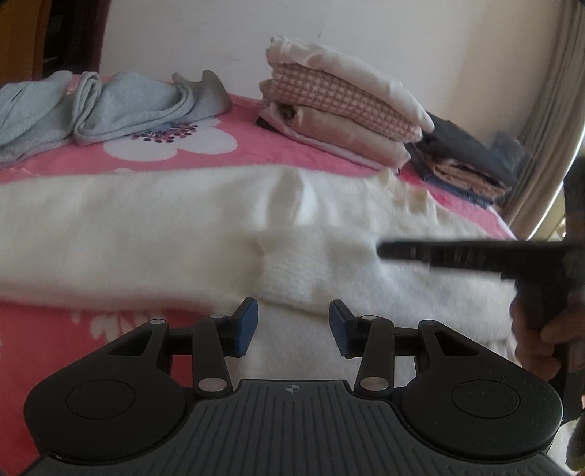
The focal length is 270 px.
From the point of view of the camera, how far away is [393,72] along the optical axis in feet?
3.72

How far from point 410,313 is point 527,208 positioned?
1.56 m

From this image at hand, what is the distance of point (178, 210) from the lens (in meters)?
0.21

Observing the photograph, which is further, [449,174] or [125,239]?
[449,174]

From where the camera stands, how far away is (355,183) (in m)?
0.35

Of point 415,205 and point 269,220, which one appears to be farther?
point 415,205

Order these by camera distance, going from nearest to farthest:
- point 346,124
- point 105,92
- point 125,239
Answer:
point 125,239 < point 105,92 < point 346,124

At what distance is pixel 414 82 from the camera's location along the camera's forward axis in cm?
115.7

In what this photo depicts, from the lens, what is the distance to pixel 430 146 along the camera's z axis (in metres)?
0.48

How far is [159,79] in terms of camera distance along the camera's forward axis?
3.838 ft

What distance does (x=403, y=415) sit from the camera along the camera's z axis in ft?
0.17

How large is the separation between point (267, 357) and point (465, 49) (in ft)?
5.45

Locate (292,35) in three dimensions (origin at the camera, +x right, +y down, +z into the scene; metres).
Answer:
(-0.004, -0.986, 1.045)

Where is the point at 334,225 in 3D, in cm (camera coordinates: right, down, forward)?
(4.2, -1.6, 27.6)

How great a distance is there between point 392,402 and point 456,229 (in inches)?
15.66

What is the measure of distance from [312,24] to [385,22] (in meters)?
0.37

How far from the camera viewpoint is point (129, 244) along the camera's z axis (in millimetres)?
170

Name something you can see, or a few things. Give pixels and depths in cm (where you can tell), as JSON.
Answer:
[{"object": "ribbed cuff", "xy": [292, 271], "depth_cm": 20.0}, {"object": "fluffy white sweater", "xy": [182, 219], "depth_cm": 20.6}, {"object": "crumpled light-blue garment", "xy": [91, 109], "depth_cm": 26.2}, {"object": "curtain", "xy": [548, 109]}, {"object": "pink flowered bed", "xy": [238, 146], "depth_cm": 36.6}]
